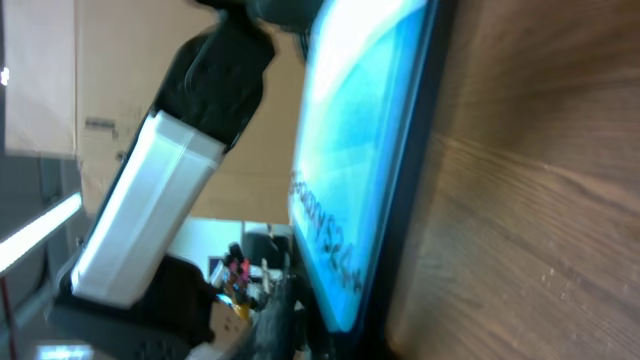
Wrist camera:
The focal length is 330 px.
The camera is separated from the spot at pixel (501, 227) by 13 inches.
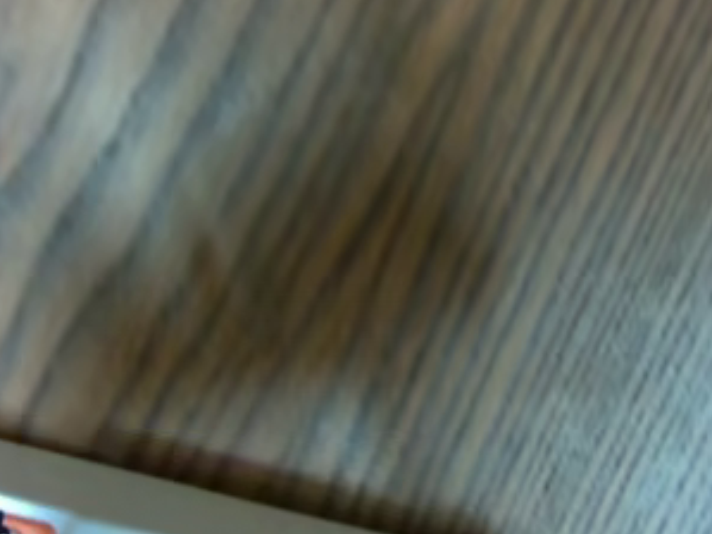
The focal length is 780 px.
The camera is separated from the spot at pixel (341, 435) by 6 inches.
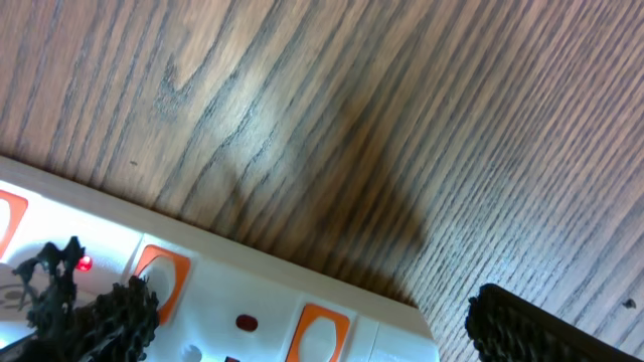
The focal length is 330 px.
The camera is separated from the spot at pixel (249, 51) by 4 inches.
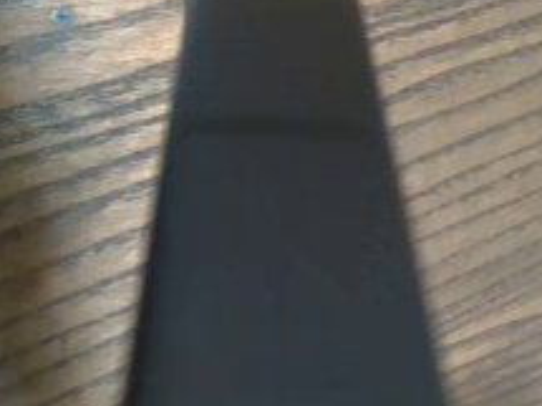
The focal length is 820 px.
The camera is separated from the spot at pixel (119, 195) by 6 inches.
